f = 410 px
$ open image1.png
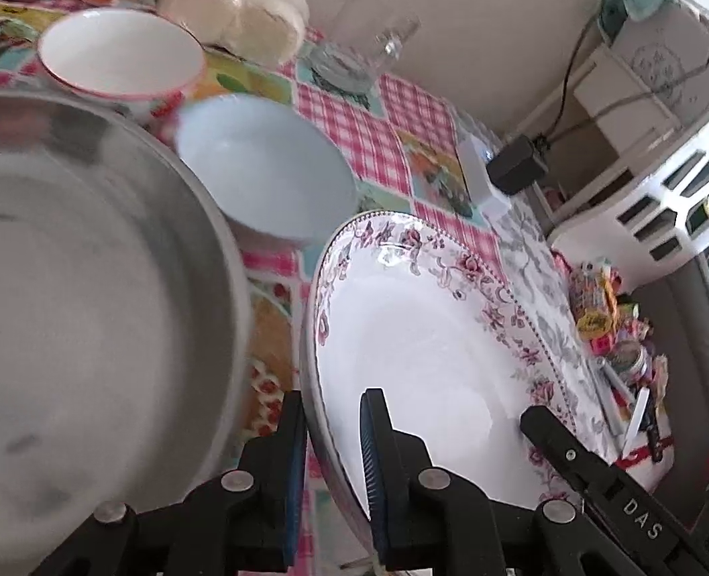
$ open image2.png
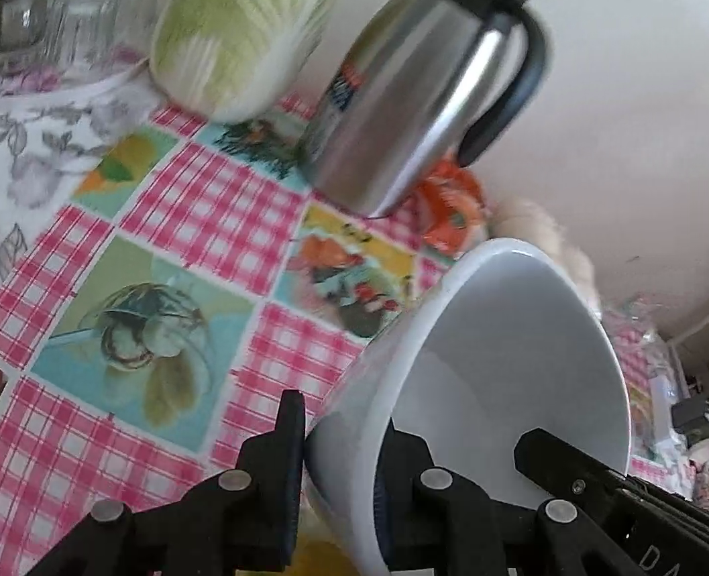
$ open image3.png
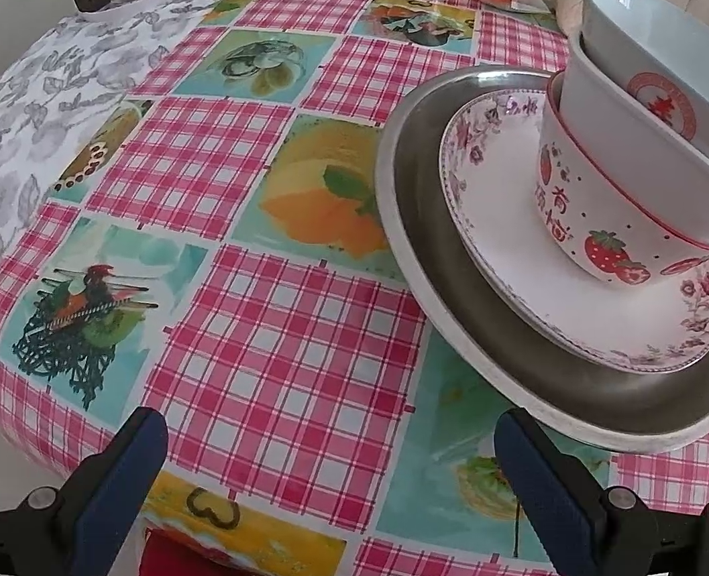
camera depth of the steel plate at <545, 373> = 0.141 m
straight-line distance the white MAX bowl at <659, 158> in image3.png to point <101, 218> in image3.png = 0.305 m
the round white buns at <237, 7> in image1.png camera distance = 0.302 m
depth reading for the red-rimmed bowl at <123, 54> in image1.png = 0.218 m
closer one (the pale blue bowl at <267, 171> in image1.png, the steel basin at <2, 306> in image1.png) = the steel basin
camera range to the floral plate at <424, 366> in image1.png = 0.183 m
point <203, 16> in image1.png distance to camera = 0.300 m
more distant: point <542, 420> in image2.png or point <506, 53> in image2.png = point <506, 53> in image2.png
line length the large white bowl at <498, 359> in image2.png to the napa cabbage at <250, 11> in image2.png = 0.290 m
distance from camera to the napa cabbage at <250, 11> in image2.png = 0.253 m
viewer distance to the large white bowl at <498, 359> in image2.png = 0.147 m
